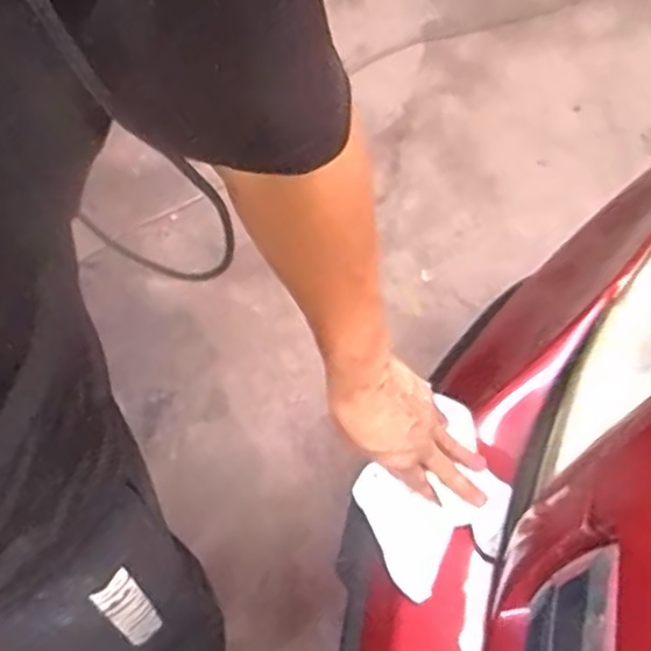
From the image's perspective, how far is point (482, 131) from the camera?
165.4cm

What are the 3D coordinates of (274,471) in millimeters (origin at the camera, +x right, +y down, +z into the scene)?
(-90, 256, 1285)

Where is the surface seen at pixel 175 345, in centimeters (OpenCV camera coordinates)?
(-28.5, 3.8, 139.4)

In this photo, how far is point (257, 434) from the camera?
1323 millimetres

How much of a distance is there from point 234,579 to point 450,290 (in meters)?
0.682

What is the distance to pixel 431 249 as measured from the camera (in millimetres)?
1493

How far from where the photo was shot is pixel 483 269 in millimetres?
1474

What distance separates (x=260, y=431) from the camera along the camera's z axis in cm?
132.7

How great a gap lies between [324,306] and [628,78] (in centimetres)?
151.1

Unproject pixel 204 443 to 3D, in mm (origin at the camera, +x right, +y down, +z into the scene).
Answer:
(-215, 209, 1300)

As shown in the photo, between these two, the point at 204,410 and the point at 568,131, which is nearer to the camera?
the point at 204,410

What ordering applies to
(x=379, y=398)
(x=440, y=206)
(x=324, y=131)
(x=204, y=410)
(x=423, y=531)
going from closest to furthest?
(x=324, y=131) → (x=379, y=398) → (x=423, y=531) → (x=204, y=410) → (x=440, y=206)

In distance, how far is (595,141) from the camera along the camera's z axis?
63.62 inches

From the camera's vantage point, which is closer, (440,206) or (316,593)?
(316,593)

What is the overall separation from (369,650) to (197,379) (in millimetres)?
772

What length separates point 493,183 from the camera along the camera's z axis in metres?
1.595

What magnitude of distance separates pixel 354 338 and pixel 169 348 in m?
0.930

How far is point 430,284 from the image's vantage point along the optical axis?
1470 mm

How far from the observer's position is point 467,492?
2.156ft

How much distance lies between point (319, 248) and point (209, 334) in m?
1.000

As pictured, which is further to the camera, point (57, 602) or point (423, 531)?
point (423, 531)

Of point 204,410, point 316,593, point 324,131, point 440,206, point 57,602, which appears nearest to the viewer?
point 324,131

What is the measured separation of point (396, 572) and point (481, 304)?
2.887 ft
